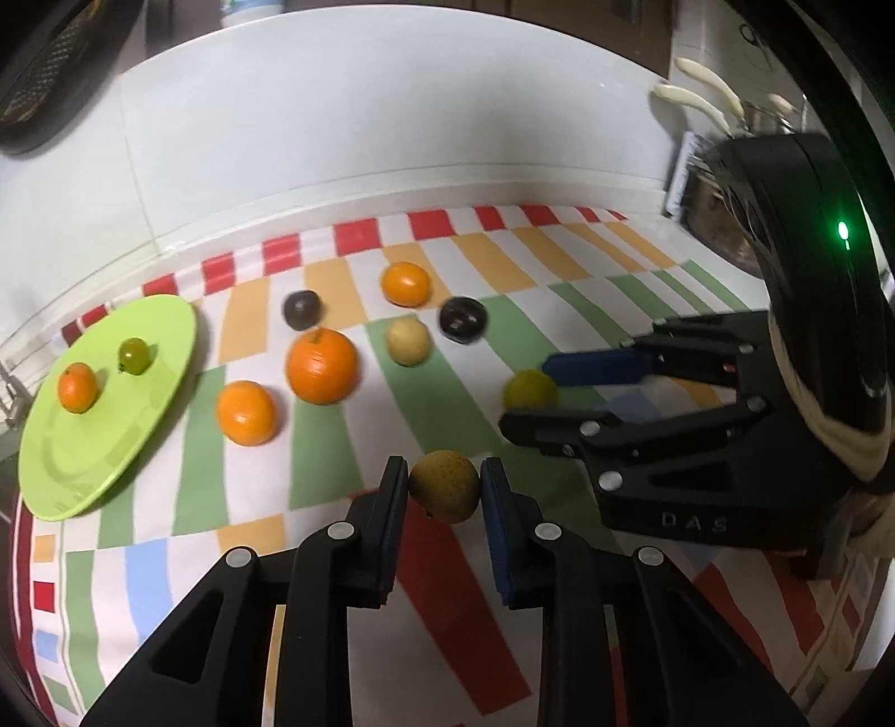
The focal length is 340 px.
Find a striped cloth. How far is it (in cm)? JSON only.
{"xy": [560, 278], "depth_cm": 27.1}
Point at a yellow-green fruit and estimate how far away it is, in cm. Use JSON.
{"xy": [446, 485], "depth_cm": 11.2}
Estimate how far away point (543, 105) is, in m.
0.285
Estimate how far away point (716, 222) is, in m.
0.351
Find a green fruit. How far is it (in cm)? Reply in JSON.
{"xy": [530, 390], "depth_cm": 16.1}
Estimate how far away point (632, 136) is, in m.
0.345
